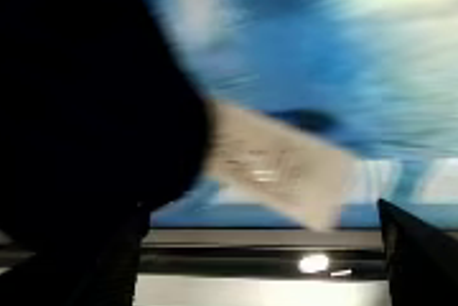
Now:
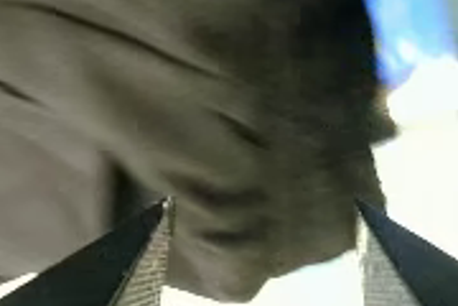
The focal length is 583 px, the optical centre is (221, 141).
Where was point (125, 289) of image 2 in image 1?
on the gripper
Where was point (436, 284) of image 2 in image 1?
on the gripper
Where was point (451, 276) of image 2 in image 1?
on the gripper
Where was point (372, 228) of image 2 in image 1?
on the gripper
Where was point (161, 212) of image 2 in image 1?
on the gripper
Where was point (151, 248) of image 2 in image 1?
on the gripper
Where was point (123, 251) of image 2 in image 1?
on the gripper
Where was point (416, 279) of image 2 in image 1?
on the gripper
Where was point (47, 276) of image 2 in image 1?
on the gripper
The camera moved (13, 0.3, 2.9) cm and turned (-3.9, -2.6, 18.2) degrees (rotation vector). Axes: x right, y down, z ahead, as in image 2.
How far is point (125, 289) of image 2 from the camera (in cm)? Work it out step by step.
Match in image 1: it moves with the camera, so can't triangulate
Estimated depth ≈ 13.5 cm
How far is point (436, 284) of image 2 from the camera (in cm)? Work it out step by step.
Match in image 1: it moves with the camera, so can't triangulate
Estimated depth ≈ 12.1 cm
